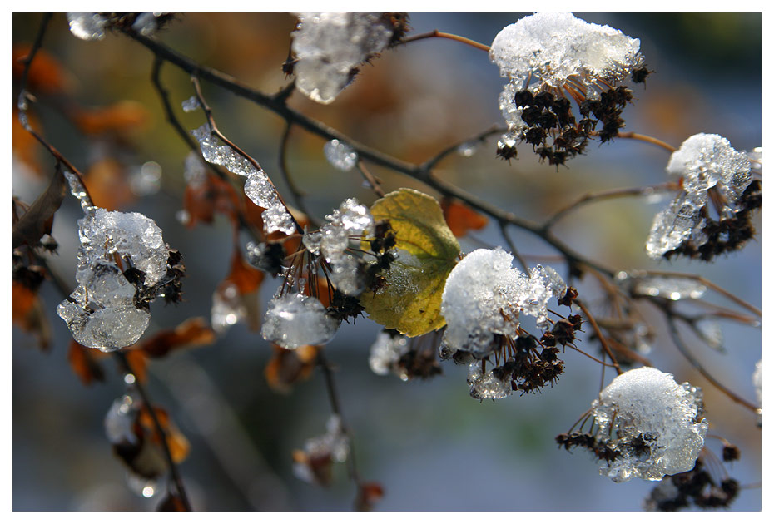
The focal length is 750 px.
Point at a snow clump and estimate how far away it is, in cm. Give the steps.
Location: (649, 425)
Edge pixels: (641, 368), (657, 479)
Apparent span = √((657 - 641)² + (479 - 368)²) = 112 px
Physical span ≈ 2.7 cm
Distance = focal length × physical span / apparent span = 750 × 2.7 / 112 = 18.1 cm
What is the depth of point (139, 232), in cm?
17.3
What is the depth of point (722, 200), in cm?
20.0
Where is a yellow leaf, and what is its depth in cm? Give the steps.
Location: (413, 264)
Edge pixels: (408, 335), (419, 192)
Apparent span = √((419 - 408)² + (335 - 192)²) = 143 px
Physical span ≈ 3.4 cm
Distance = focal length × physical span / apparent span = 750 × 3.4 / 143 = 17.8 cm
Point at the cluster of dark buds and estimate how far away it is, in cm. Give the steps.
Location: (562, 121)
Edge pixels: (497, 149), (648, 72)
Apparent span = √((648 - 497)² + (149 - 72)²) = 169 px
Physical span ≈ 4.0 cm
Distance = focal length × physical span / apparent span = 750 × 4.0 / 169 = 17.8 cm
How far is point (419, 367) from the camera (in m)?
0.225
